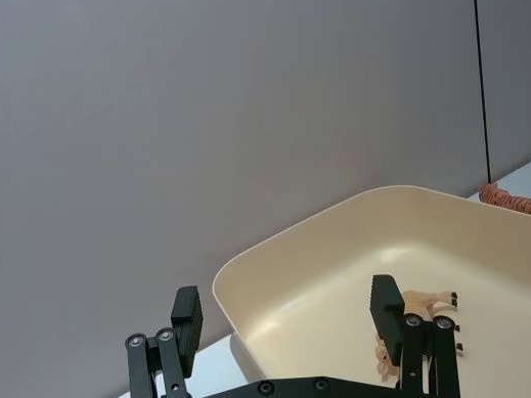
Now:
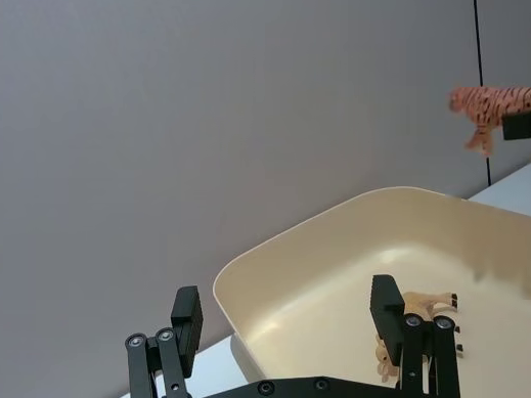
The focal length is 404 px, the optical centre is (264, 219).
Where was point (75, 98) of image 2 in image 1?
[73, 96]
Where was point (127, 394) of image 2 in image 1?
[126, 393]
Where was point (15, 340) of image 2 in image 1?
[14, 339]
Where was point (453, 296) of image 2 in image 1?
[453, 294]
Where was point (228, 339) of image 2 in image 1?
[228, 338]
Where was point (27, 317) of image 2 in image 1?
[25, 316]
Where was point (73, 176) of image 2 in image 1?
[71, 174]
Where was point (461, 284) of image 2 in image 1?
[462, 283]
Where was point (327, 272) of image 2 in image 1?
[327, 271]
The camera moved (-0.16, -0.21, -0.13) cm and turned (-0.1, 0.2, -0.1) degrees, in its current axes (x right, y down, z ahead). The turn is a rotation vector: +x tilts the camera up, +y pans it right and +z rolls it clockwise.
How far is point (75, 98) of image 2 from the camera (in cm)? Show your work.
Same point in image 1: (73, 96)
Lens distortion: small
Corrected for the turn = (73, 96) rotated by (0.1, -0.2, 0.1) degrees = (71, 95)
Parallax in x = 71 - 75 = -4 px, too small to triangulate
Depth ≈ 30.0 cm
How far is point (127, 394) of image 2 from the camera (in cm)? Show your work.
Same point in image 1: (126, 393)
Lens distortion: small
Corrected for the turn = (126, 393) rotated by (0.1, -0.2, 0.1) degrees = (124, 392)
Parallax in x = 124 - 127 = -3 px, too small to triangulate
Depth ≈ 39.0 cm
